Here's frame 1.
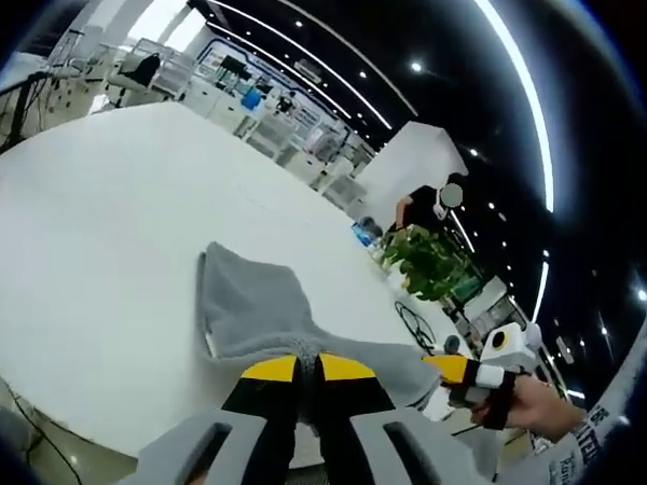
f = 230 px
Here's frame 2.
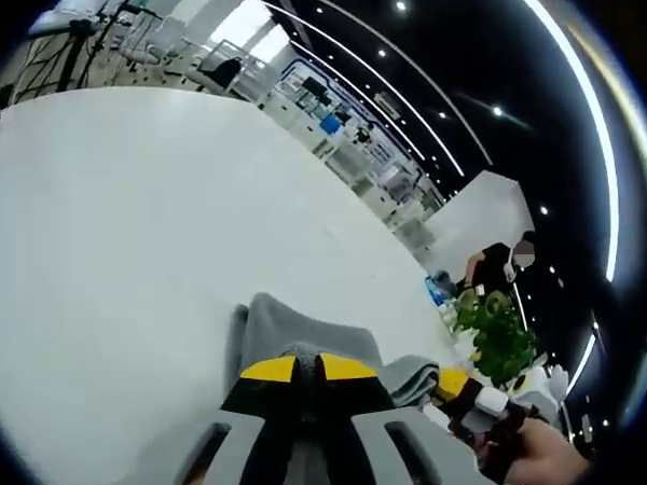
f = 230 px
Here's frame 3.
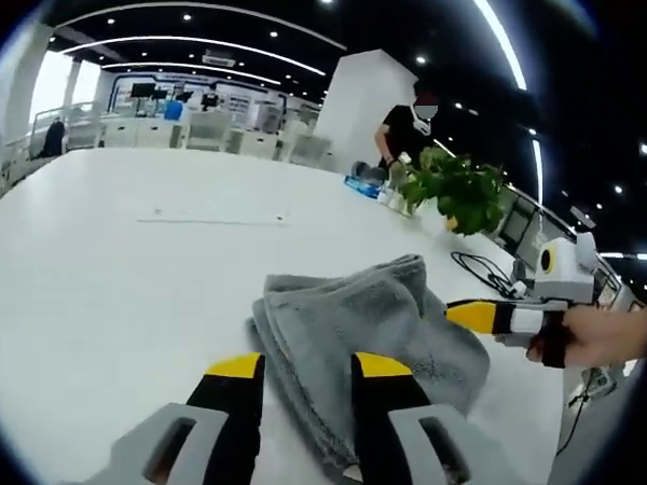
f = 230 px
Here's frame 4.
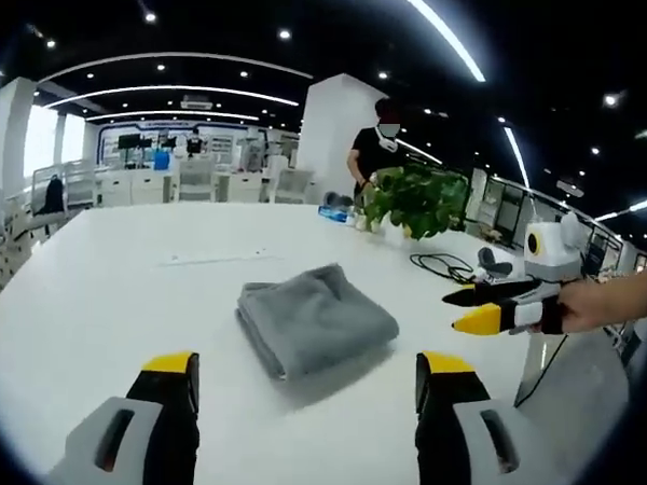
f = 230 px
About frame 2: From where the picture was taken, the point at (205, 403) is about 9.8 centimetres away.
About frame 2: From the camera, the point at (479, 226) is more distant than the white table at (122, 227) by 271.6 centimetres.
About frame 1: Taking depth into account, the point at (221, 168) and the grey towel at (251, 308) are 47.1 centimetres apart.
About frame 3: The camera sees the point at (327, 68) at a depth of 399.7 centimetres.
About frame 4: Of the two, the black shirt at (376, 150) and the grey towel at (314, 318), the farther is the black shirt.
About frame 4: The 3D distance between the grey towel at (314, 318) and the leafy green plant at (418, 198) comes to 59.6 centimetres.
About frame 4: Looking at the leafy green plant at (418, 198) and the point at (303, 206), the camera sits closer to the leafy green plant at (418, 198).
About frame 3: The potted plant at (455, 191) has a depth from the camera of 56.3 centimetres.
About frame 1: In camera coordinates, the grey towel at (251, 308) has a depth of 28.5 centimetres.
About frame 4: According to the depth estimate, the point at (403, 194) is 72.4 centimetres from the camera.
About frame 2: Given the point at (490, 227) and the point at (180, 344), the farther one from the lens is the point at (490, 227).
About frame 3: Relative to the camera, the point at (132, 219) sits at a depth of 23.8 centimetres.
